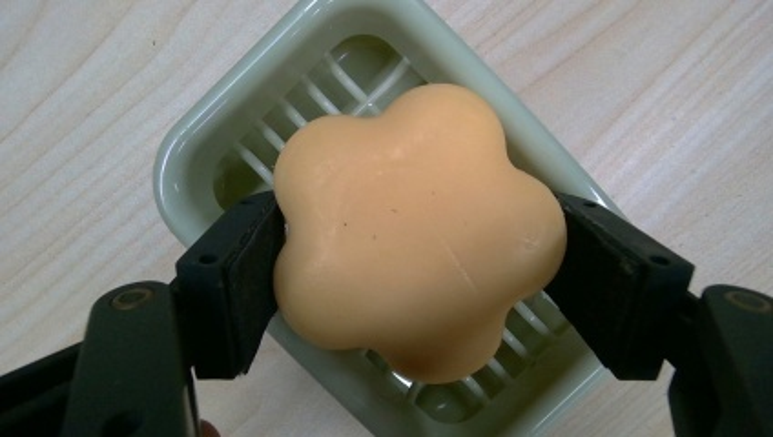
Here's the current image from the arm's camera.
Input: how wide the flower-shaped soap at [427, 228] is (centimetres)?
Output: around 5.6 centimetres
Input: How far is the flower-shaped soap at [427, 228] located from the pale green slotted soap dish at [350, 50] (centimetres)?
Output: around 6.9 centimetres
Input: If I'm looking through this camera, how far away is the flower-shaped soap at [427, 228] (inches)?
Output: around 3.0 inches
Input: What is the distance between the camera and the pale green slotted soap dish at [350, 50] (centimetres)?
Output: around 11.8 centimetres
